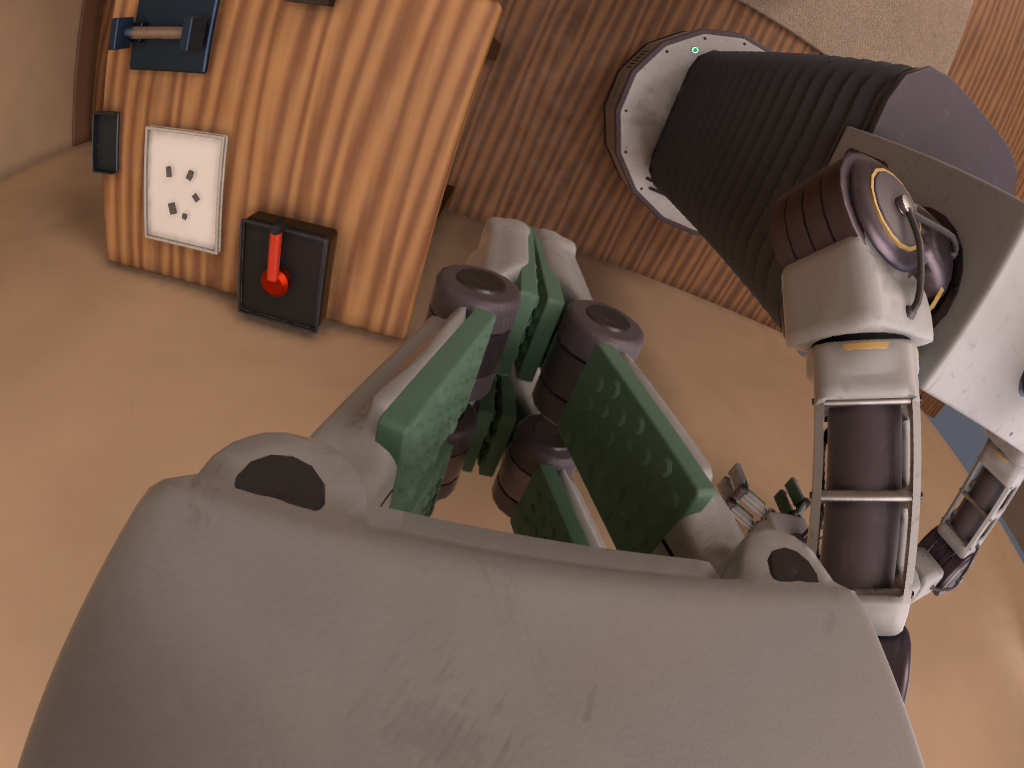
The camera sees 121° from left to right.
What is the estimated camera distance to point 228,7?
49.7 centimetres

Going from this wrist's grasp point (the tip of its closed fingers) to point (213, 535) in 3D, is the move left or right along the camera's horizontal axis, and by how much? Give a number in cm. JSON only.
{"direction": "left", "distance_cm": 2.0}

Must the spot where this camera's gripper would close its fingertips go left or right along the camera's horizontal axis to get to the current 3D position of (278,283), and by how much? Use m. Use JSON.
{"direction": "left", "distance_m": 0.374}

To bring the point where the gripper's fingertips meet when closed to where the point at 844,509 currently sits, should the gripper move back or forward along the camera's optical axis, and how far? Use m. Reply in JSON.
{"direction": "forward", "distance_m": 0.140}

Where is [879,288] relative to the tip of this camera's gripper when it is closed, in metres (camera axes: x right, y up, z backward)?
(0.246, 0.049, -0.125)

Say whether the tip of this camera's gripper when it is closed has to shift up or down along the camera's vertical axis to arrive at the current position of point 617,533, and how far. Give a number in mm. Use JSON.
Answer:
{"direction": "down", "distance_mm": 38}

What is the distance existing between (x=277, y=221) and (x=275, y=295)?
0.131 m

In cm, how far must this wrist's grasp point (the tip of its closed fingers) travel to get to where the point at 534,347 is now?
3.3

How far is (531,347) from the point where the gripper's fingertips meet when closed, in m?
0.033

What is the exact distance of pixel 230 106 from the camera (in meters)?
0.600

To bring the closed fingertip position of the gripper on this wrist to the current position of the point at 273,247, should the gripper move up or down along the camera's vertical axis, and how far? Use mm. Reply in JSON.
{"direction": "up", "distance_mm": 195}

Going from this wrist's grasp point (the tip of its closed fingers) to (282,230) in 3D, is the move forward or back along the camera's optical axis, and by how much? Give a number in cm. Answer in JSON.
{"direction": "forward", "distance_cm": 52.4}

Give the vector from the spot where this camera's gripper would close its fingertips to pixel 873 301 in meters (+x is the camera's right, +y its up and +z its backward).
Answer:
(0.239, 0.040, -0.126)

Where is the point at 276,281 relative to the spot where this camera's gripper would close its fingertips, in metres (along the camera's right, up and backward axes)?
(-0.377, 0.151, -0.578)

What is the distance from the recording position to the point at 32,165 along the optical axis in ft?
3.203

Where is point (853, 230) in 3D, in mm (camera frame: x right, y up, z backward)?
(235, 106, -265)

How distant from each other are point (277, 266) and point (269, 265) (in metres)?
0.013

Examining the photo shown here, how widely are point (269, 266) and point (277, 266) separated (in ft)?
0.043

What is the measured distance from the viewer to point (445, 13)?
535 mm

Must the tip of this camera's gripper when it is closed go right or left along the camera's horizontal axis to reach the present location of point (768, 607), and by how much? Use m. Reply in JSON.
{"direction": "right", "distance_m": 0.028}
